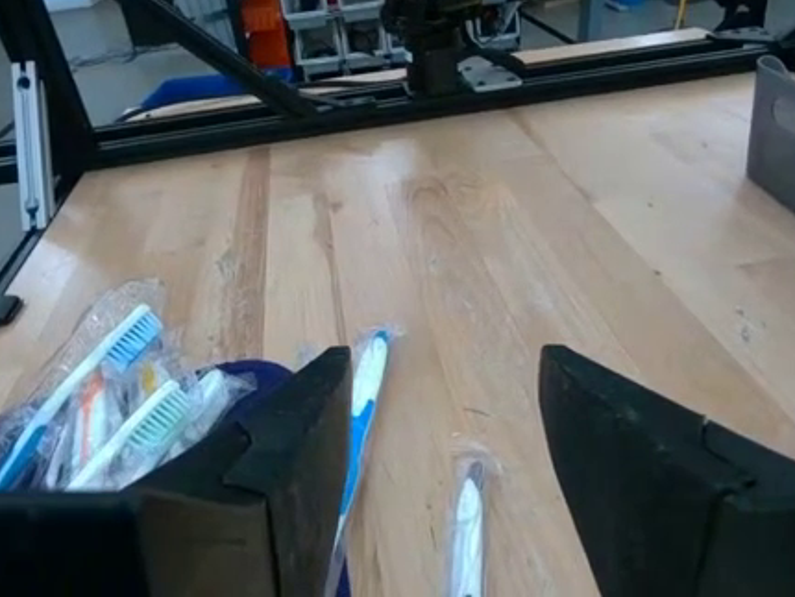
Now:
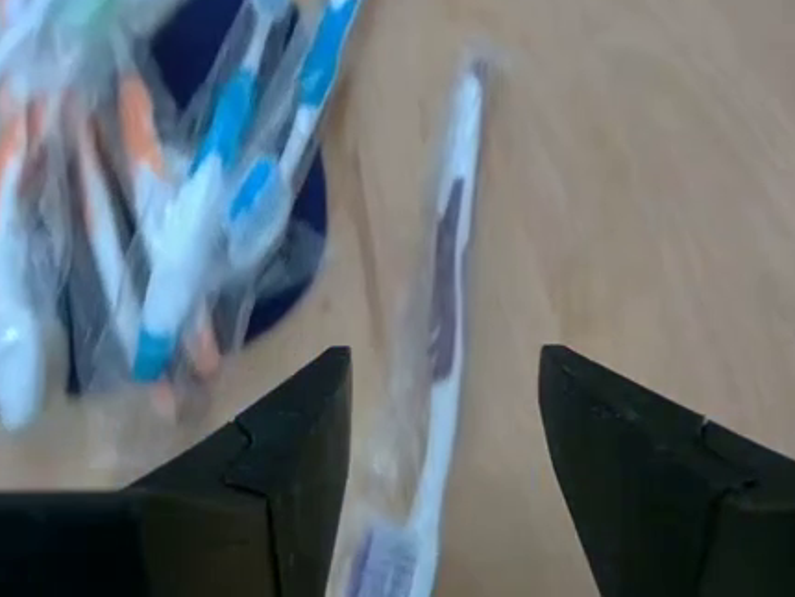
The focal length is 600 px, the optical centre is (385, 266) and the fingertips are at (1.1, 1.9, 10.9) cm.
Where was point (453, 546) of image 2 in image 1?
out of view
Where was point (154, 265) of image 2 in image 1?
out of view
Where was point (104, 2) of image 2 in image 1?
[172, 427]
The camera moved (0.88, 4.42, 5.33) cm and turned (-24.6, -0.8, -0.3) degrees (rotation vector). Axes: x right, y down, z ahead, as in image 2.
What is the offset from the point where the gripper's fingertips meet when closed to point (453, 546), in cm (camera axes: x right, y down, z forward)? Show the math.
Match in image 1: out of view, so can't triangulate
Depth by eye ≈ 13.5 cm
Right of the camera = (x − centre x) × depth / focal length = (453 − 385) × 13.5 / 600 = 1.5 cm
Down from the camera = (y − centre y) × depth / focal length = (546 − 266) × 13.5 / 600 = 6.3 cm
From the fingertips = (right, down, depth) − fingertips = (1.5, 6.3, 13.5) − (1.1, 1.9, 10.9) = (0.4, 4.4, 2.6) cm
Between the fingers? no
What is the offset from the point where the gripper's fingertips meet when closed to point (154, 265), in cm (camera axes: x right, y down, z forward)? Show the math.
Match in image 1: out of view, so can't triangulate
Depth by eye ≈ 15.9 cm
Right of the camera = (x − centre x) × depth / focal length = (154 − 385) × 15.9 / 600 = -6.1 cm
Down from the camera = (y − centre y) × depth / focal length = (265 − 266) × 15.9 / 600 = 0.0 cm
From the fingertips = (right, down, depth) − fingertips = (-6.1, 0.0, 15.9) − (1.1, 1.9, 10.9) = (-7.2, -1.9, 5.0) cm
Between the fingers? no
